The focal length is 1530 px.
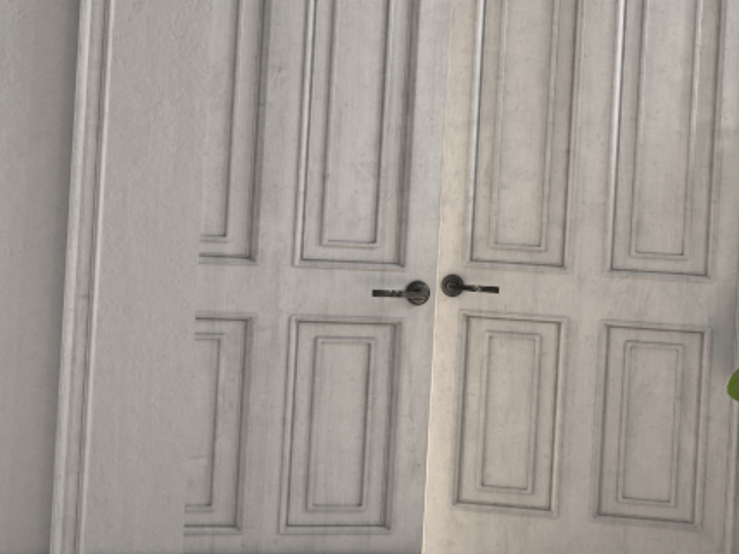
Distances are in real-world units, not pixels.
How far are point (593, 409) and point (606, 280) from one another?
17.8 inches

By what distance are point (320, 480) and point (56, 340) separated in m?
0.97

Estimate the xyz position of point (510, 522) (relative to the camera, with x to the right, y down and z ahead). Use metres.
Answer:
(0.49, 0.85, 5.45)

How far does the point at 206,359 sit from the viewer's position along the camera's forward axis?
4.88 metres

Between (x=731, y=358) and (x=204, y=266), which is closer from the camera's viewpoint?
(x=204, y=266)

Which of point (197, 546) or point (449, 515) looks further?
point (449, 515)

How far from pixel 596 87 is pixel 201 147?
4.74 feet

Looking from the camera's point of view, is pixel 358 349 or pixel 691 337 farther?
pixel 691 337

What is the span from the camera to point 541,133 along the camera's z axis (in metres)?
5.37

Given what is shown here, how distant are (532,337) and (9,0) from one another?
2.13m

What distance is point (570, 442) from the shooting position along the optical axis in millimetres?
5402

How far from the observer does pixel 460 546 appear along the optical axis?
548cm

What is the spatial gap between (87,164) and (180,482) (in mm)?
1036

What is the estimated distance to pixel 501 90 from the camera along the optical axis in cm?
537

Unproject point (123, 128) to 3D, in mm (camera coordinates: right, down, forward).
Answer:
(-762, -460, 4718)

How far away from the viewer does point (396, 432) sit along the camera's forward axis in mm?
5029

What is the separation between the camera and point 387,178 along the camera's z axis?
16.3 ft

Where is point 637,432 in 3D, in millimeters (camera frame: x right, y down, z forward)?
(932, 536, 5382)

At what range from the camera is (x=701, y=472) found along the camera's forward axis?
533 centimetres

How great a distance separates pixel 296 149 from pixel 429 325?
725mm

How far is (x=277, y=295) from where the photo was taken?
4.90 metres
